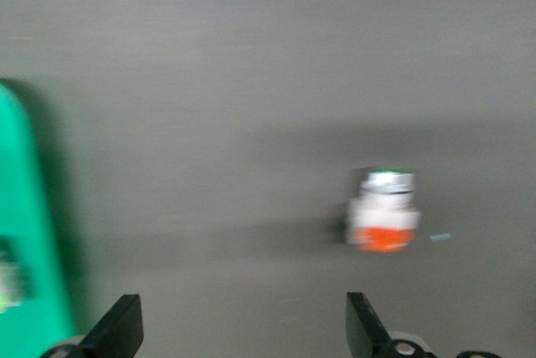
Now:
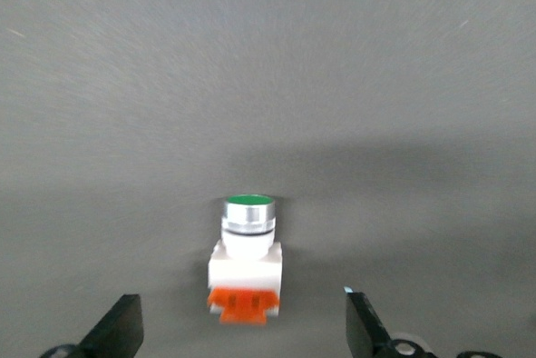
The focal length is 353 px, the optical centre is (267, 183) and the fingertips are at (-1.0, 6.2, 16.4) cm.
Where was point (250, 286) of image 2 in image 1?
[390, 227]
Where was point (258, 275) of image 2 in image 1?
[397, 219]
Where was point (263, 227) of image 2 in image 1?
[403, 188]
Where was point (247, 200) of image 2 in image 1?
[390, 169]
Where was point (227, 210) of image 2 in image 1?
[368, 177]
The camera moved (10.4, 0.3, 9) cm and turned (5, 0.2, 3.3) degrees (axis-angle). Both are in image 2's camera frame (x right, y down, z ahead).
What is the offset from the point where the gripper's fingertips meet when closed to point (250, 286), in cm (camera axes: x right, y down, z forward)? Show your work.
Same point in image 1: (390, 227)
Lens distortion: small
Without the rotation = (390, 227) rotated by (-5, -0.2, -3.3) degrees = (394, 251)
Parallax in x = 394 - 250 = 144 px
Pixels from centre = 394 - 267 = 127 px
Depth = (focal length · move right - pixels from centre · move ahead) / parallax = (353 · 10.4 - 127 · 9) / 144 = (3671.2 - 1143) / 144 = 2528.2 / 144 = 17.6 cm
Right of the camera = (x - centre x) · depth / focal length = (250 - 267) · 17.6 / 353 = -0.8 cm
Down from the camera = (y - centre y) · depth / focal length = (286 - 183) · 17.6 / 353 = 5.1 cm
Offset = (right, down, depth) - fingertips = (-0.8, 5.1, 17.6) - (-1.0, 6.2, 16.4) = (0.2, -1.1, 1.2) cm
Would the fingertips close on that exact spot? maybe
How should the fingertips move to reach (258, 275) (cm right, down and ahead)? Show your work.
Same point in image 1: (397, 219)
Lens distortion: small
Without the rotation = (397, 219) rotated by (-5, -0.2, -3.3) degrees = (400, 243)
Parallax in x = 400 - 258 = 142 px
Pixels from centre = 400 - 267 = 133 px
Depth = (focal length · move right - pixels from centre · move ahead) / parallax = (353 · 10.4 - 133 · 9) / 142 = (3671.2 - 1197) / 142 = 2474.2 / 142 = 17.4 cm
Right of the camera = (x - centre x) · depth / focal length = (258 - 267) · 17.4 / 353 = -0.4 cm
Down from the camera = (y - centre y) · depth / focal length = (275 - 183) · 17.4 / 353 = 4.5 cm
Offset = (right, down, depth) - fingertips = (-0.4, 4.5, 17.4) - (-1.0, 6.2, 16.4) = (0.6, -1.7, 1.0) cm
Would the fingertips close on that exact spot? maybe
